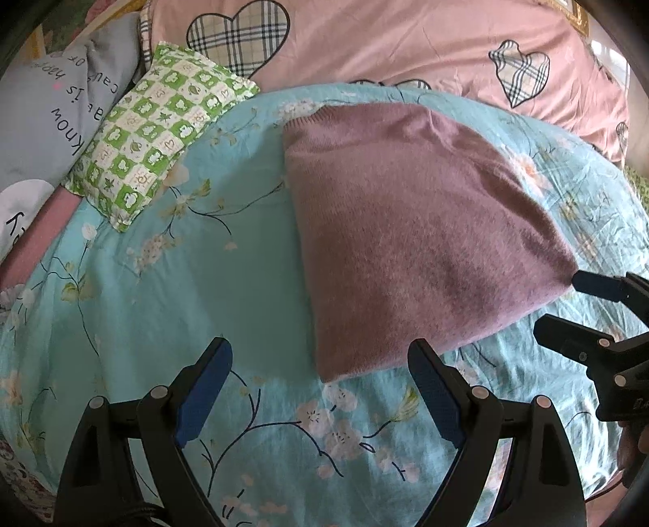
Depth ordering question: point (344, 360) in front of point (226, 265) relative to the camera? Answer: Yep.
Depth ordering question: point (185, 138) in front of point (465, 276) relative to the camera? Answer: Nope.
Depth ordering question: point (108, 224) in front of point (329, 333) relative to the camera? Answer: Nope.
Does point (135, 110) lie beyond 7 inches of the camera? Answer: Yep.
